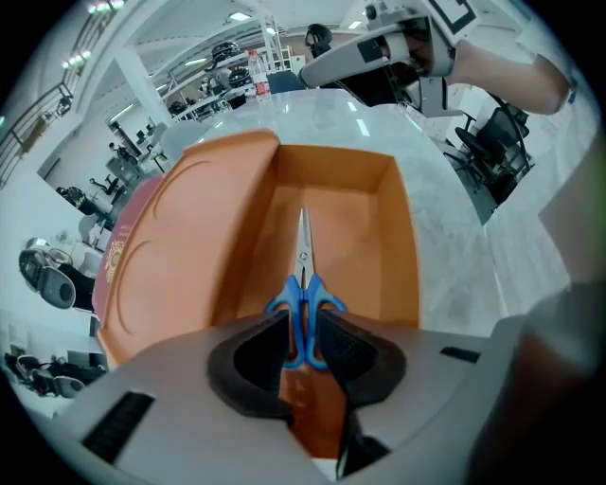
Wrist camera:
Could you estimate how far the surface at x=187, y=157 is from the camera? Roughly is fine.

15 centimetres

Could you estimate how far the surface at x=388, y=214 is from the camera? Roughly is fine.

13 centimetres

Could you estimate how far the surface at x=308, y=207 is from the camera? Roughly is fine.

16 centimetres

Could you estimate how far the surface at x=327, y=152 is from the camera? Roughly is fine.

13 centimetres

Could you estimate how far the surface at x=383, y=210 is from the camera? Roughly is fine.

14 centimetres

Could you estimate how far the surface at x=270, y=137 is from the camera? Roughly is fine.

13 centimetres

